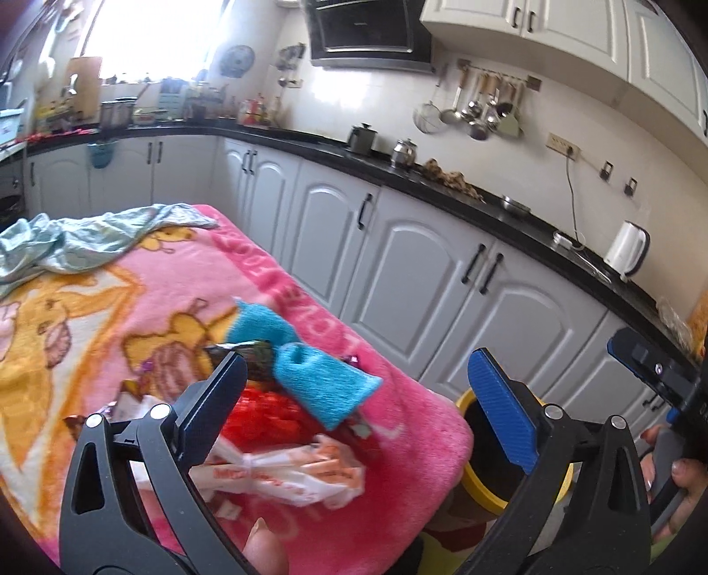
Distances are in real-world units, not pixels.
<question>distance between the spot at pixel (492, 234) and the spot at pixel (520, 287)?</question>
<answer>Roughly 16.7 cm.</answer>
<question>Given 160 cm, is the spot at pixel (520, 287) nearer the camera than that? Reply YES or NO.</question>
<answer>YES</answer>
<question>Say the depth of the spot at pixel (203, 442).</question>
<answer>The camera is 6.6 cm from the spot at pixel (203, 442).</answer>
